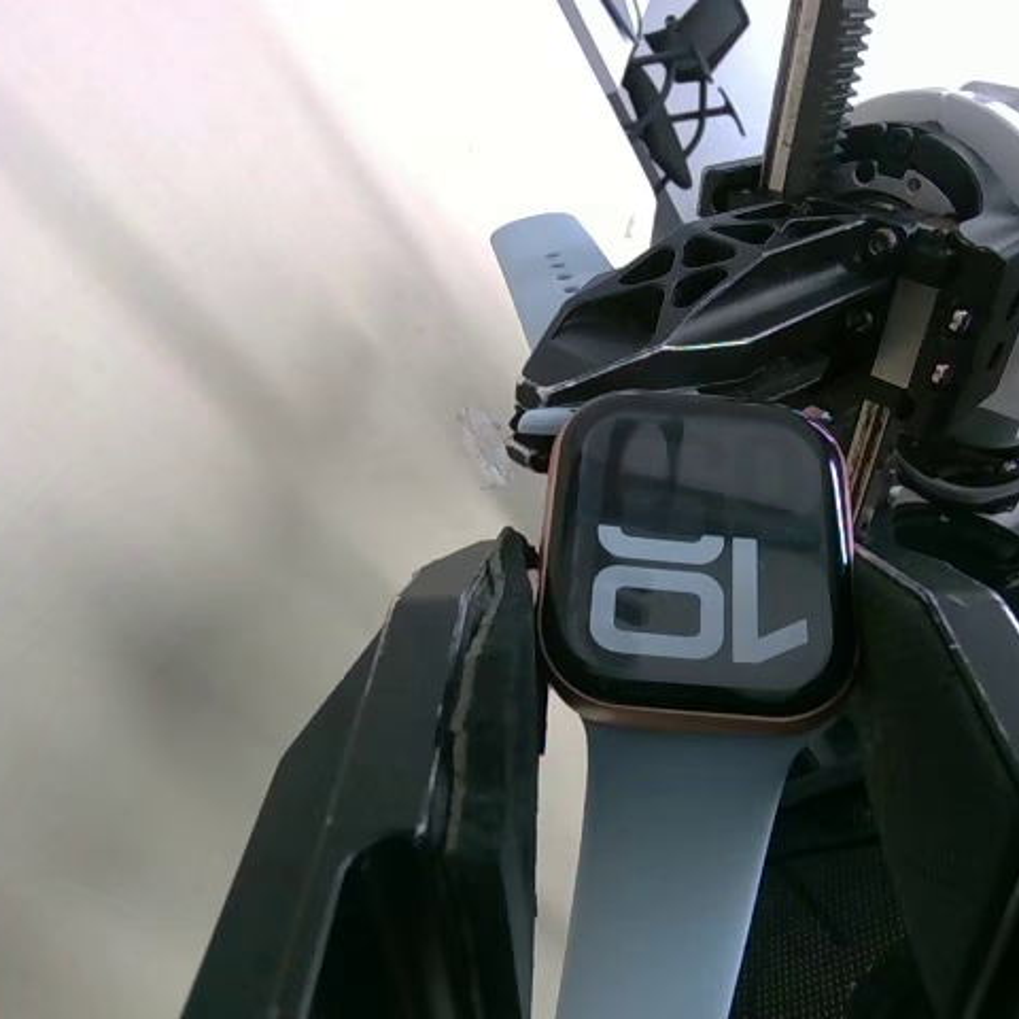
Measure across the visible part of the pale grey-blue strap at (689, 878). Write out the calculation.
True size ≈ 2.1 cm
Edge pixels: (577, 866), (756, 886)
Apparent size = √((756 − 577)² + (886 − 866)²) = 180 px
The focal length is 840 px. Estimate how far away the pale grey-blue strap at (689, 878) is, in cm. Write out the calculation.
Depth = focal length × true size ÷ apparent size = 840 × 2.1 ÷ 180 = 9.8 cm
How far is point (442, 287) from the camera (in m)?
0.255
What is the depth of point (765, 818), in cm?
9.2
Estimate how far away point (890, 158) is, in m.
0.150
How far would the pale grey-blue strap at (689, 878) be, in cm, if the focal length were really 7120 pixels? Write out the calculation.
Depth = focal length × true size ÷ apparent size = 7120 × 2.1 ÷ 180 = 83.1 cm
